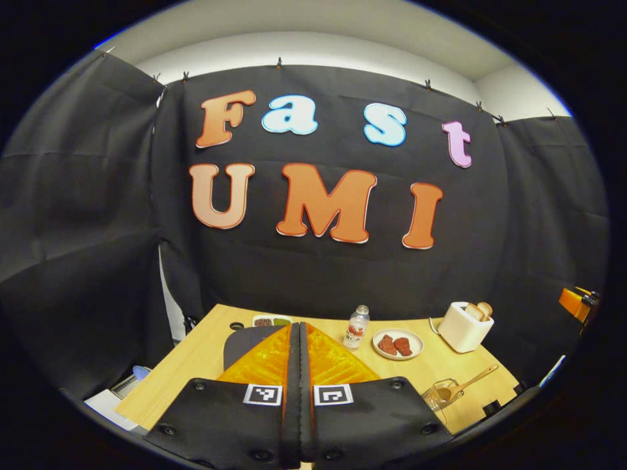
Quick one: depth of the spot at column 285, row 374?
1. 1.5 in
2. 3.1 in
2
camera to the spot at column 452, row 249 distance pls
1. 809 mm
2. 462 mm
1
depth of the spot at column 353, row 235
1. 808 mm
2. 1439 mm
1
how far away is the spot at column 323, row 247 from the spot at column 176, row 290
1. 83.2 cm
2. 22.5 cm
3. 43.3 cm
1
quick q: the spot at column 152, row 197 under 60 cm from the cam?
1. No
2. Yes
1
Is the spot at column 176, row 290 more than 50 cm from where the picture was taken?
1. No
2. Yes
2
